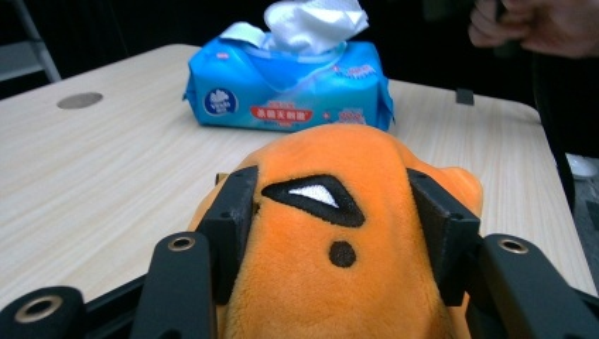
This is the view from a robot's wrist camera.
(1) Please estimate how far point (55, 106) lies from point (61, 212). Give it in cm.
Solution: 21.1
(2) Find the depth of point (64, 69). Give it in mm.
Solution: 2031
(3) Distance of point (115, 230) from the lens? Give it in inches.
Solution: 8.4
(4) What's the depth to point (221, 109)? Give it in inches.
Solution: 12.1
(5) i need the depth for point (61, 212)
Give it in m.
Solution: 0.227
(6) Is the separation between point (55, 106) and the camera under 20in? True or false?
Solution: true
